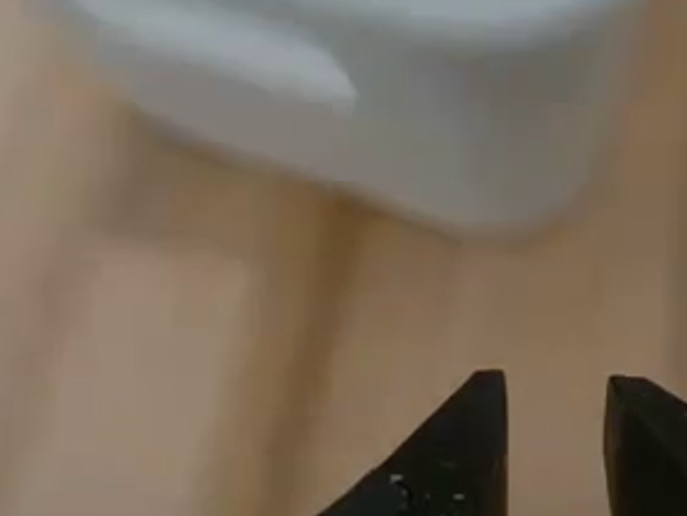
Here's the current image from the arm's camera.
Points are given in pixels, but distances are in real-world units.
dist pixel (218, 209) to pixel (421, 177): 6.2 centimeters.
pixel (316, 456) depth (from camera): 17.1 centimeters.
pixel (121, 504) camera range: 17.6 centimeters.
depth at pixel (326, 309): 18.5 centimeters.
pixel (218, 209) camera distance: 20.2 centimeters.
